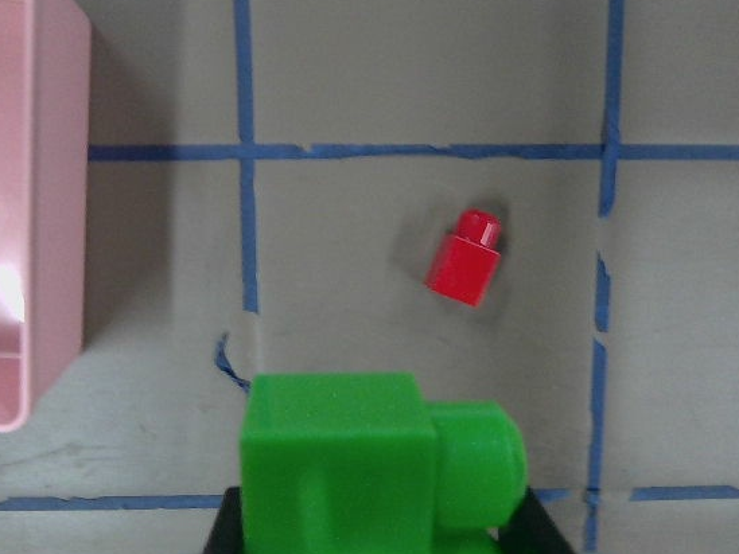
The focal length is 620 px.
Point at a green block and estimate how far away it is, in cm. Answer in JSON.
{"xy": [357, 487], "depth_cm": 12.3}
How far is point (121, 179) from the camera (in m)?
0.40
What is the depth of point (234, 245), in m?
0.41
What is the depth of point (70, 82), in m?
0.35
